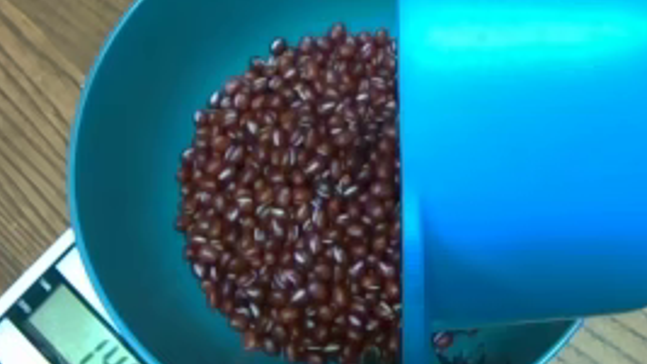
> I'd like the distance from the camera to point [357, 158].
28.1 cm or so.
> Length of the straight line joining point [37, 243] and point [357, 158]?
I get 14.4 cm.
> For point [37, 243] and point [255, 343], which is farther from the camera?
I'd go with point [37, 243].
